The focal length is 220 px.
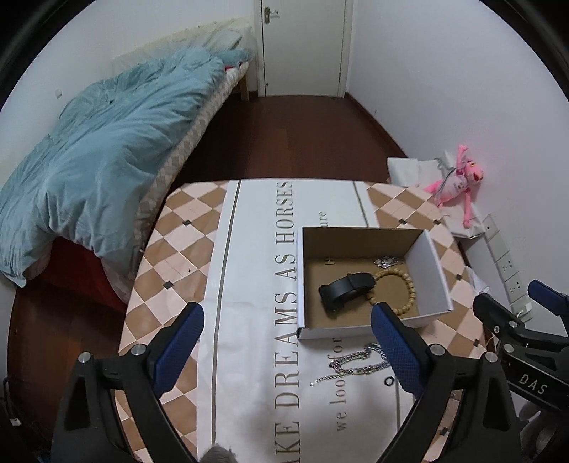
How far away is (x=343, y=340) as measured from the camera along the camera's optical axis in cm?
24.6

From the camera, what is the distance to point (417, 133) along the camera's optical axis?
0.974 meters

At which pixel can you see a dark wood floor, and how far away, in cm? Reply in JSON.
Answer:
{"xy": [302, 142], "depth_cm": 134.6}

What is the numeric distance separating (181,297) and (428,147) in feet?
4.104

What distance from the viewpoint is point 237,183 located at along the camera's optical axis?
411mm

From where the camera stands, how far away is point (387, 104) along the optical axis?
48.58 inches

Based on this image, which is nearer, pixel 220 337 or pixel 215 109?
pixel 220 337

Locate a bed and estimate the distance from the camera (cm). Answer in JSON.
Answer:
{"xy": [199, 118], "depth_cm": 65.9}

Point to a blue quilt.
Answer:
(106, 150)

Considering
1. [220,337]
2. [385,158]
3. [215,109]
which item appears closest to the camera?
[220,337]

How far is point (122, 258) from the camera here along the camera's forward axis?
0.311 metres

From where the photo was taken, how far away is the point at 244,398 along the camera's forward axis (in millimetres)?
204

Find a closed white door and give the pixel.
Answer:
[302,46]

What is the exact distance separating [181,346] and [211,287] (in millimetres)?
214

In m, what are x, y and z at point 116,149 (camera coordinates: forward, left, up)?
(0.293, 0.323, 0.177)

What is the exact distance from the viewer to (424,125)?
89.0 cm

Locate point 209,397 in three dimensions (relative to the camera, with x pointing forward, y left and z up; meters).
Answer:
(0.201, 0.091, -0.185)

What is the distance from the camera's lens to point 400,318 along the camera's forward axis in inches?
10.08

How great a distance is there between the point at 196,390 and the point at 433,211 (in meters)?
0.508

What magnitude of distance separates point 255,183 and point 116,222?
270 mm

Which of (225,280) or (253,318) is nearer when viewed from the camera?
(253,318)
